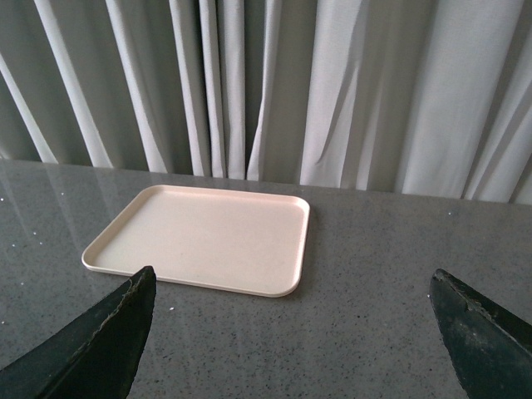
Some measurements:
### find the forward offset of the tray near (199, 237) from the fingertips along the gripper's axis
About 13.3 in

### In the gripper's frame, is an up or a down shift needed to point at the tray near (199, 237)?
Down

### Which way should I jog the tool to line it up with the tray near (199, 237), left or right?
Left

